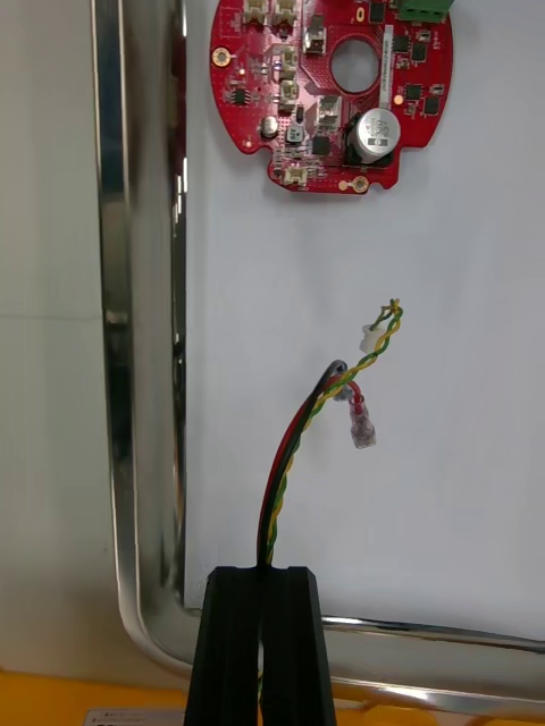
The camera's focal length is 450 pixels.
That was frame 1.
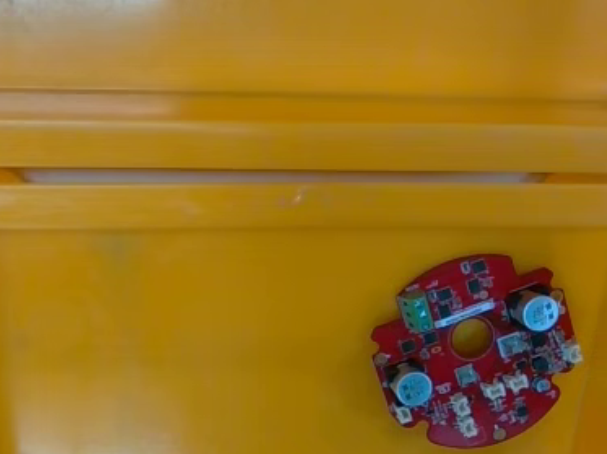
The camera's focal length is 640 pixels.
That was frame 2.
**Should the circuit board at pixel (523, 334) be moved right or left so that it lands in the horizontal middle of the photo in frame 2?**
Left

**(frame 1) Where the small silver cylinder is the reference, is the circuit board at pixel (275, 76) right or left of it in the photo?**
Left

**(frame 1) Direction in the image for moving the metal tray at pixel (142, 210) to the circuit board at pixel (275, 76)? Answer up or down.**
Up

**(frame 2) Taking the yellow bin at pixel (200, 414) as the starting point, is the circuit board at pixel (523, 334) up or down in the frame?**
Up

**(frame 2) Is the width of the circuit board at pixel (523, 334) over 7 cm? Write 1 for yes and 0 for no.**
1

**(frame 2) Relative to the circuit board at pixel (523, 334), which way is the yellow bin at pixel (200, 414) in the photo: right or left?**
Left

